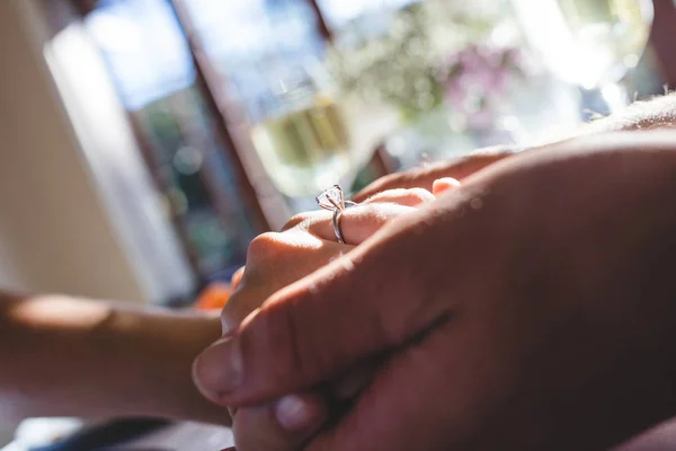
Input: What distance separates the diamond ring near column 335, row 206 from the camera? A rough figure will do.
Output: about 42 cm
